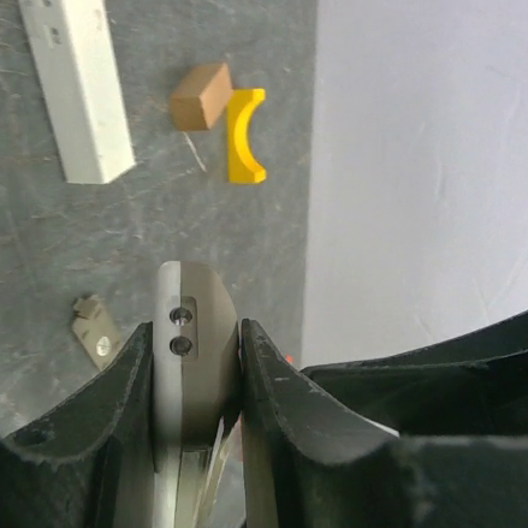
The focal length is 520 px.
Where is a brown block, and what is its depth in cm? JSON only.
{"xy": [200, 99], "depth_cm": 32.6}
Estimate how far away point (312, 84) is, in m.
0.668
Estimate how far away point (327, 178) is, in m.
0.734
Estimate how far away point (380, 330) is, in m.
0.743
